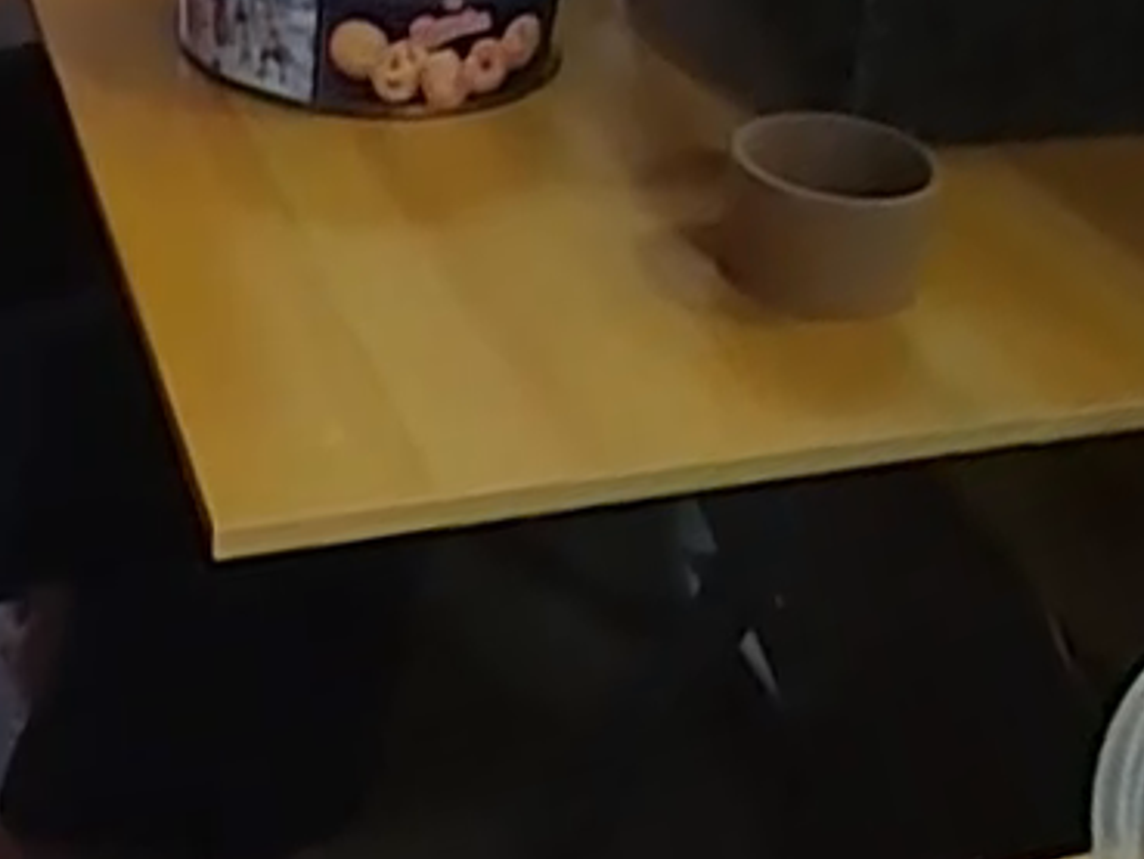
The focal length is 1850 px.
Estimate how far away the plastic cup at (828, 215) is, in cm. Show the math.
Endpoints: (719, 218), (935, 218)
Real size ~ 8.6 cm
Size in pixels = 935 - 719 = 216 px
Depth = focal length * real size / size in pixels = 1850 * 8.6 / 216 = 73.7 cm
